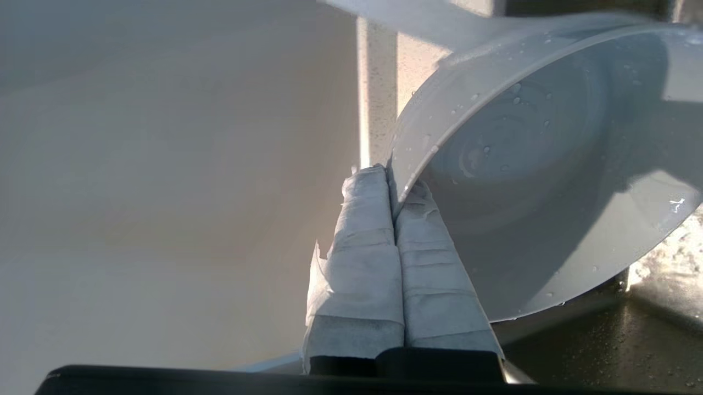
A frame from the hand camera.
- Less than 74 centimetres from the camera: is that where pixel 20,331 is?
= Yes
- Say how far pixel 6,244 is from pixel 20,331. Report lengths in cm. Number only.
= 9.5
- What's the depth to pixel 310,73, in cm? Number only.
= 41.4
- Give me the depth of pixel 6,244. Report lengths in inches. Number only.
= 13.1
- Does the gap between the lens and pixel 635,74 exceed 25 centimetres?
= No
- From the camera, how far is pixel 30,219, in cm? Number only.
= 33.7
